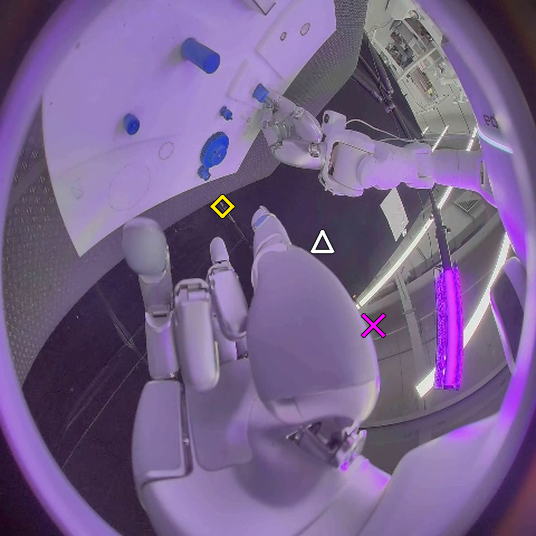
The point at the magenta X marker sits 81.5 inches from the camera.
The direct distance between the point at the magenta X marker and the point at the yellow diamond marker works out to 104.6 inches.
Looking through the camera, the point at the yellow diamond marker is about 42.4 inches away.
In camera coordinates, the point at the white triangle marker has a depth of 42.3 inches.
